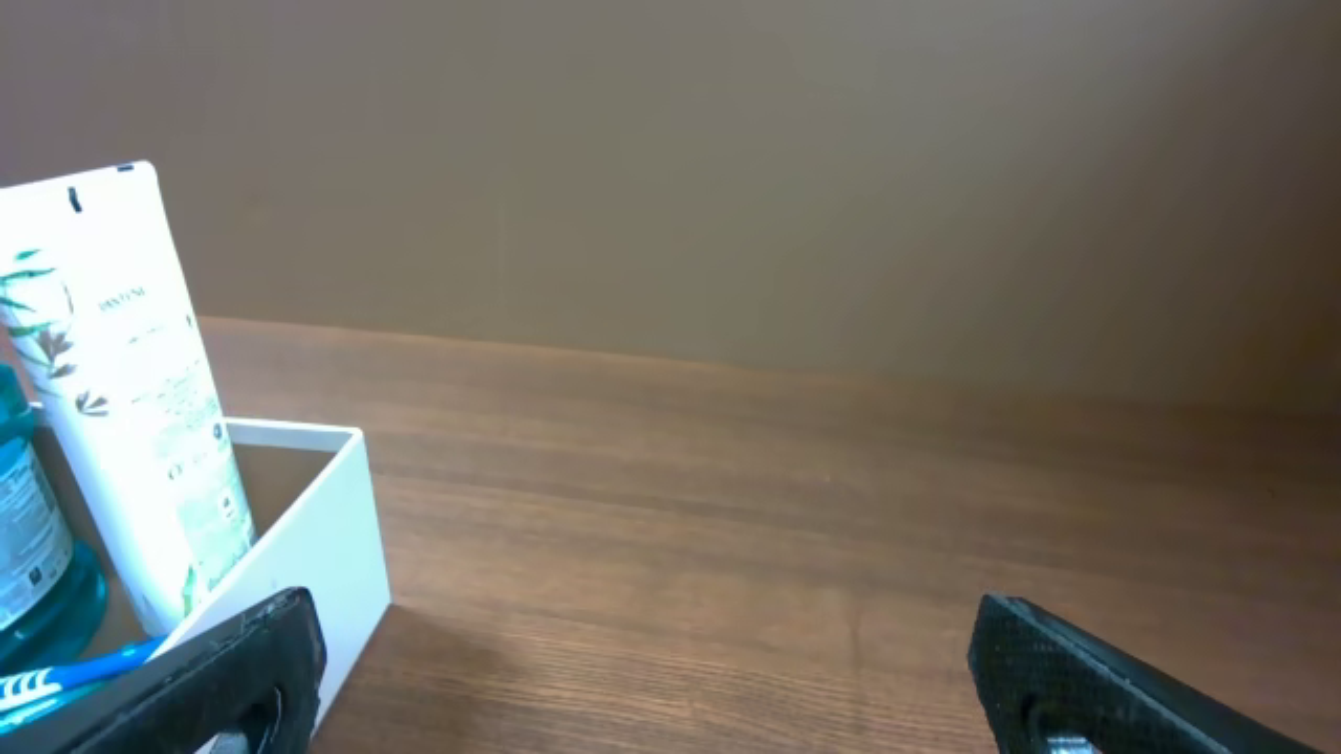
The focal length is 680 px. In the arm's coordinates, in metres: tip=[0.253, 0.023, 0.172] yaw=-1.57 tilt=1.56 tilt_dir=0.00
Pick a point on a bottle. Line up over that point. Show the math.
Bottle: at (32, 547)
Going straight down, the gripper lands: below the picture
Offset right in the picture ≈ -0.253 m
Offset up in the picture ≈ 0.144 m
Picture right, in the arm's axes = (cos(yaw), sin(yaw)) = (cos(-1.57), sin(-1.57)) = (0.001, -1.000)
Picture up, in the arm's axes = (-sin(yaw), cos(yaw)) = (1.000, 0.001)
Move = offset right · picture right + offset up · picture up = -0.253 · (0.001, -1.000) + 0.144 · (1.000, 0.001) = (0.144, 0.253) m
Target = tip + move = (0.253, 0.023) + (0.144, 0.253) = (0.397, 0.276) m
Length of the move = √(0.144² + 0.253²) = 0.291 m
Lined up before the move (within 0.02 m)? 0.291 ≥ 0.02, so no
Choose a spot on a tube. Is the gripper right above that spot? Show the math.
Tube: at (128, 344)
Going straight down, the gripper lands: below the picture
Offset right in the picture ≈ -0.187 m
Offset up in the picture ≈ 0.143 m
Picture right, in the arm's axes = (cos(yaw), sin(yaw)) = (cos(-1.57), sin(-1.57)) = (0.001, -1.000)
Picture up, in the arm's axes = (-sin(yaw), cos(yaw)) = (1.000, 0.001)
Move = offset right · picture right + offset up · picture up = -0.187 · (0.001, -1.000) + 0.143 · (1.000, 0.001) = (0.143, 0.187) m
Target = tip + move = (0.253, 0.023) + (0.143, 0.187) = (0.396, 0.210) m
Length of the move = √(0.143² + 0.187²) = 0.235 m
Lined up (within 0.02 m)? 0.235 ≥ 0.02, so no
